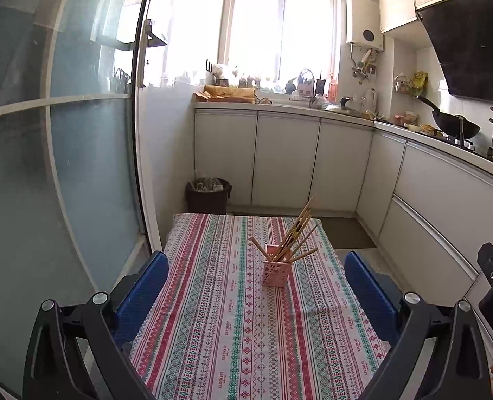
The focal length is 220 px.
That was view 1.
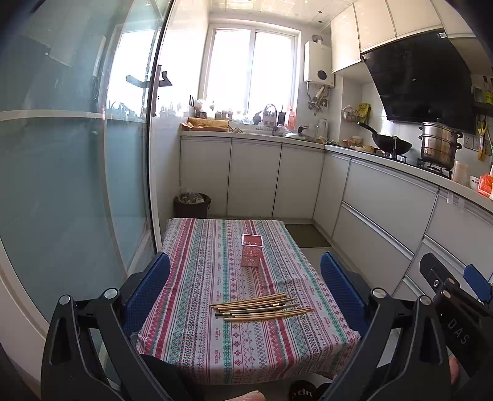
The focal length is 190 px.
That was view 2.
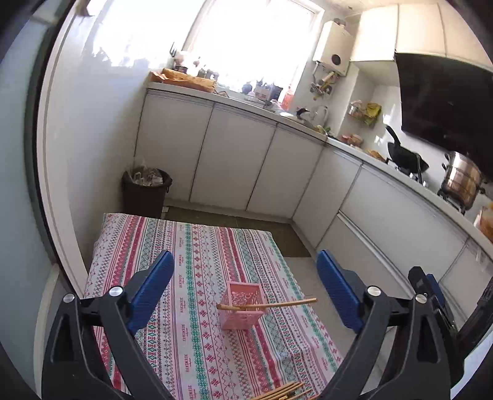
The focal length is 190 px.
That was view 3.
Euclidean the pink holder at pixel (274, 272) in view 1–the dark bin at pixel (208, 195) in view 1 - 74.1 cm.
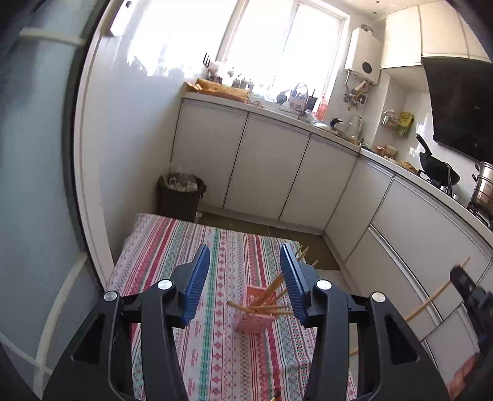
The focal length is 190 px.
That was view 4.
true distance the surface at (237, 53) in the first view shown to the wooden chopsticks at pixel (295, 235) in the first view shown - 181.2 cm.
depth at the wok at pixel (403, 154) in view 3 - 77.4 cm.
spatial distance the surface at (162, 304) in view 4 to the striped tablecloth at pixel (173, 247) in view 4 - 51.1 cm.
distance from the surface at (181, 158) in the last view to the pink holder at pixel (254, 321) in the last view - 101.7 cm.
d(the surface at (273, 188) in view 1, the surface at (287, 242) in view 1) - 90.3 cm.
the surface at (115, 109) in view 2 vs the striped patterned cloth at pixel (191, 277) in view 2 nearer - The surface at (115, 109) in view 2.
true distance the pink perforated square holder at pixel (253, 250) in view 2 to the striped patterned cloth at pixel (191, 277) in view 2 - 23.2 cm.
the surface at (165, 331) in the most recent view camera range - 5.1 cm.
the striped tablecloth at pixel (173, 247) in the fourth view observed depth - 52.9 cm.
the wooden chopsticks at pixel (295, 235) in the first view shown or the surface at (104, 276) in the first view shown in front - The surface at (104, 276) in the first view shown.
